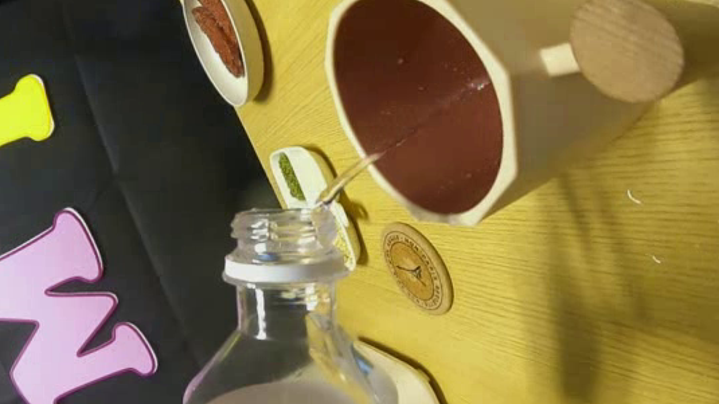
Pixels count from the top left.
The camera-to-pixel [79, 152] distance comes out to 26.8 inches.
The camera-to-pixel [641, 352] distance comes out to 8.5 inches.
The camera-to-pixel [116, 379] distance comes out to 24.4 inches.
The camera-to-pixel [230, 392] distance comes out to 4.0 inches.
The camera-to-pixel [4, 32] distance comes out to 26.0 inches.
